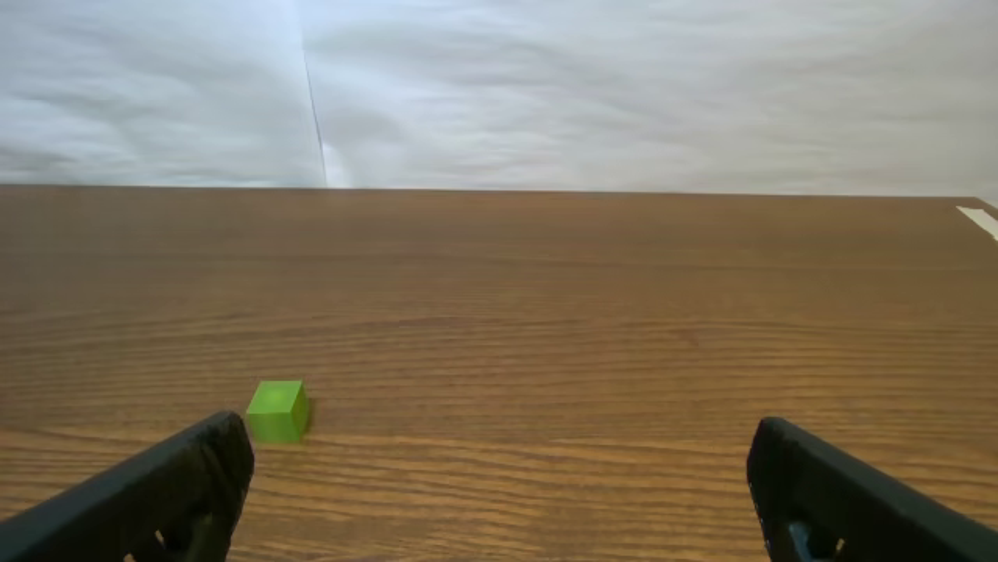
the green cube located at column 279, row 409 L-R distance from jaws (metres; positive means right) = -0.136
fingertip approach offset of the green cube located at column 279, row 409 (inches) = 5.1
